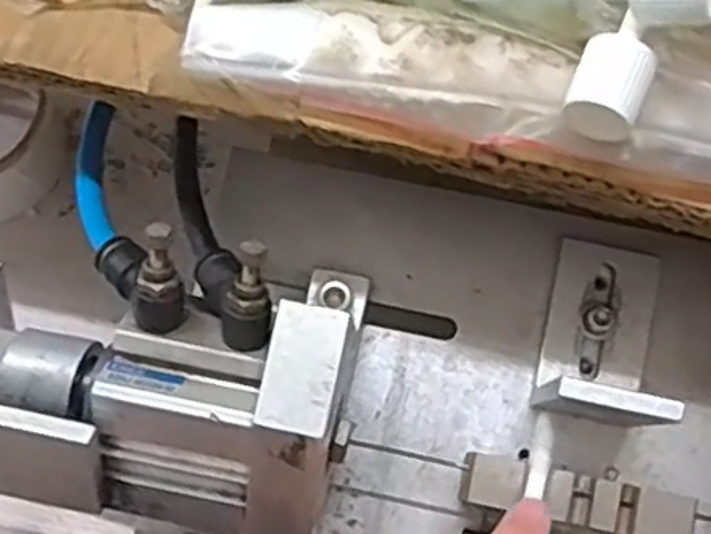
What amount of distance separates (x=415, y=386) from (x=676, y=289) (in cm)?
10.0

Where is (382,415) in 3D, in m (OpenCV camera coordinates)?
(0.010, 0.052, 0.323)

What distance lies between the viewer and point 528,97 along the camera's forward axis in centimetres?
24.4

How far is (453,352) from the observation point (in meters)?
0.326

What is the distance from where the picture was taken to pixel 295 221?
0.336 metres

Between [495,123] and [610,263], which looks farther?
[610,263]

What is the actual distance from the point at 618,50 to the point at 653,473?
0.507 feet

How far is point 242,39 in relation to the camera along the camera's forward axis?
261 millimetres

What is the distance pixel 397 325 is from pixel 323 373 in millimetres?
76

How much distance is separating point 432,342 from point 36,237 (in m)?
0.187

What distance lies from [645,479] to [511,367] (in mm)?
59

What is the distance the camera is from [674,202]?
0.812 ft

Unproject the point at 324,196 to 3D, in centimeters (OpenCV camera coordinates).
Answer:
(-1.1, -2.6, 34.0)

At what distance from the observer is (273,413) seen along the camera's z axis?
0.837 feet

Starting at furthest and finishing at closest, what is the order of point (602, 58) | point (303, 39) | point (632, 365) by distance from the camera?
point (632, 365)
point (303, 39)
point (602, 58)

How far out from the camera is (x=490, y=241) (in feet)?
1.094

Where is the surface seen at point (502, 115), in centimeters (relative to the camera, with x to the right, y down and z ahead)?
(3.8, -3.9, 24.1)

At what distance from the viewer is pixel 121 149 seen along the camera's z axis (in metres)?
0.421

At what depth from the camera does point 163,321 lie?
0.276m

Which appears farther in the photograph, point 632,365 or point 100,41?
point 632,365

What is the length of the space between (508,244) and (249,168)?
0.099 metres

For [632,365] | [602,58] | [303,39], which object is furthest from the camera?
[632,365]
